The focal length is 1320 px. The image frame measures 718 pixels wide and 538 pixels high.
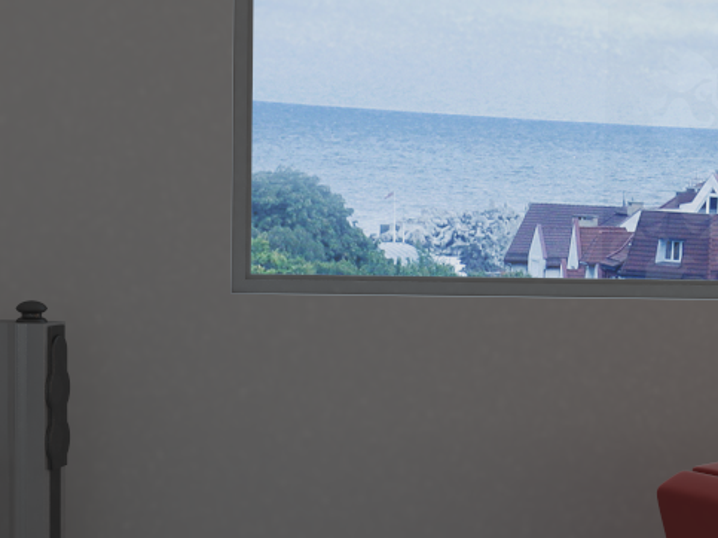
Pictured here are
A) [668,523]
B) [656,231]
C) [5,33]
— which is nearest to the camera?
[668,523]

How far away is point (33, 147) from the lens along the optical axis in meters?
4.77

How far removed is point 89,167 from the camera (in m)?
4.79

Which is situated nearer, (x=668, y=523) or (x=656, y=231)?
(x=668, y=523)

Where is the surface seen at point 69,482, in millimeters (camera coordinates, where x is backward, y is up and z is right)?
(-4804, -779, -1058)

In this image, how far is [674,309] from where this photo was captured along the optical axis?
4.94 m

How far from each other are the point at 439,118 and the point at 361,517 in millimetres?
1529

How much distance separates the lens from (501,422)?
491 cm

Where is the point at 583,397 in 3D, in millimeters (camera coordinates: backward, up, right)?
(-4928, -484, 844)

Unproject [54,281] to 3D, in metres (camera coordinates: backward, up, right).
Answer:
(-4.78, -0.05, -1.10)

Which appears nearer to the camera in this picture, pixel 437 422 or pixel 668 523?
pixel 668 523

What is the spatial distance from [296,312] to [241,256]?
1.00 ft

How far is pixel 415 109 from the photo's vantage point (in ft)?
16.4

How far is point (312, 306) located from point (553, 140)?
3.68 ft

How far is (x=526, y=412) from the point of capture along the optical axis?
16.1ft

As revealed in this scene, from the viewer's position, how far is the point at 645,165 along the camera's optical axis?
5058 millimetres

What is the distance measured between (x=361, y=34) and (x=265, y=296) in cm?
105

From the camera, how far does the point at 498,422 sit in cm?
491

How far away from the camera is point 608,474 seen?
4941 mm

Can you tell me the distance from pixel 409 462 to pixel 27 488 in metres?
1.39

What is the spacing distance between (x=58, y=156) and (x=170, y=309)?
68cm

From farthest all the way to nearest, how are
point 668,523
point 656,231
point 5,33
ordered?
point 656,231 → point 5,33 → point 668,523

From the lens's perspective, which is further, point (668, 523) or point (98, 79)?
point (98, 79)
